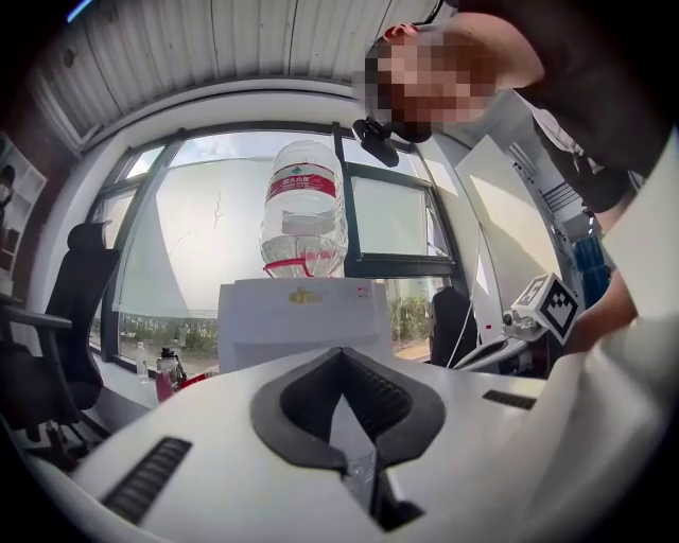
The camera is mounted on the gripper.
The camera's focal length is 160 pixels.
(1) Estimate how far from the lens the spot at x=348, y=261 is.
Solution: 90.6 cm
(2) The spot at x=320, y=210 or the spot at x=403, y=350, farther from camera?
Solution: the spot at x=403, y=350
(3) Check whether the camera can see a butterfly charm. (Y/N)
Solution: N
(4) Point to a red label, then give the depth in cm.
Solution: x=302, y=184, 35.3 cm
